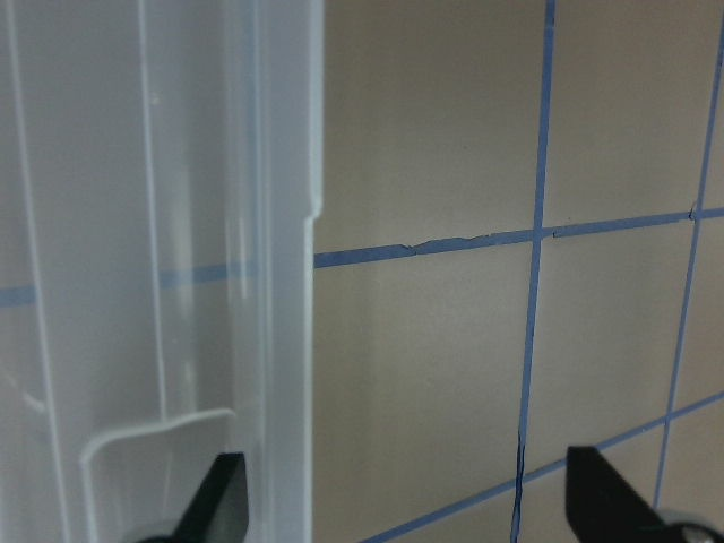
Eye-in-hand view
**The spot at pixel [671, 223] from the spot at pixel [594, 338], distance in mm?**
around 142 mm

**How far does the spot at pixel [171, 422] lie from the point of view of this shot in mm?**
around 320 mm

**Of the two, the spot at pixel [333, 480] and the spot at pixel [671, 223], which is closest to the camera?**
the spot at pixel [333, 480]

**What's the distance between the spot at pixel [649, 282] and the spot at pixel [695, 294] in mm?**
around 88 mm

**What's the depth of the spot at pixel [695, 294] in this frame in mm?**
around 570 mm

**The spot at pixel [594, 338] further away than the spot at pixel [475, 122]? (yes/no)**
yes

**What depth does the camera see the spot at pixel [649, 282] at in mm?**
around 524 mm

